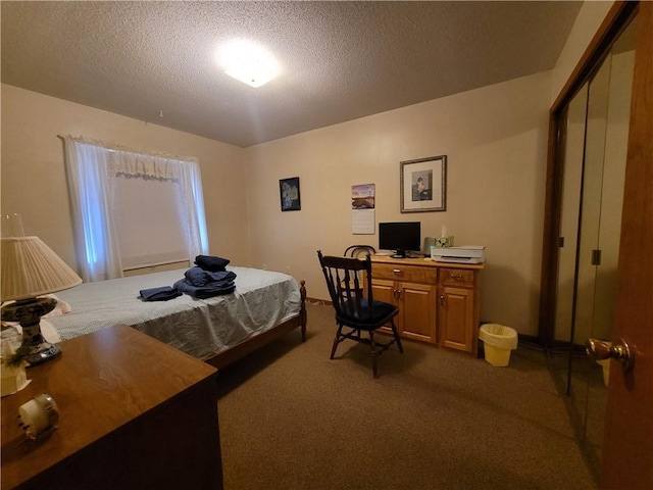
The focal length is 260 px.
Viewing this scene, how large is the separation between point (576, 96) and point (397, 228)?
1.67 metres

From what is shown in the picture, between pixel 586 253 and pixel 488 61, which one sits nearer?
pixel 586 253

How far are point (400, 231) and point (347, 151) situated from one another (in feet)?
4.32

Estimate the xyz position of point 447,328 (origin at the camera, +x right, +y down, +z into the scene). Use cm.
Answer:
(109, 75, 235)

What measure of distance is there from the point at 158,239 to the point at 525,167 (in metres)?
4.15

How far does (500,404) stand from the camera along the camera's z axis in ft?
5.58

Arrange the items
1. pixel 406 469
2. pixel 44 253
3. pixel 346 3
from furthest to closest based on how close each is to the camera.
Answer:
pixel 346 3 → pixel 406 469 → pixel 44 253

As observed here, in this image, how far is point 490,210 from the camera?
260 cm

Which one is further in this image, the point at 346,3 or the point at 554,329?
the point at 554,329

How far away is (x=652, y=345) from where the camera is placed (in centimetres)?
52

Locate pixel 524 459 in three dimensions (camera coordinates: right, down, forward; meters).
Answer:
(1.01, 1.09, 1.33)

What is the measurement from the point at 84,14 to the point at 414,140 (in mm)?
2814

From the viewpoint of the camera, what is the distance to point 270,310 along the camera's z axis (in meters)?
2.29

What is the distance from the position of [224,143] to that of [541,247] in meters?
4.28

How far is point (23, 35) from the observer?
1713mm

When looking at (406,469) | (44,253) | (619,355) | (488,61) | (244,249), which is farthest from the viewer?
(244,249)

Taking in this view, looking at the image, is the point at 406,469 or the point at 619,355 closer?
the point at 619,355

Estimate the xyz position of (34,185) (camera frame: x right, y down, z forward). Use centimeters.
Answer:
(-274, -56, 245)

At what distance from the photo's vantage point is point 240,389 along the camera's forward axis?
1.94m

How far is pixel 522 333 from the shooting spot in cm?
255

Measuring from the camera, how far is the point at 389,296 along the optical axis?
2.63 metres

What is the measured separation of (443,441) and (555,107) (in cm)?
263

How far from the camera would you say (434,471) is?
128 centimetres
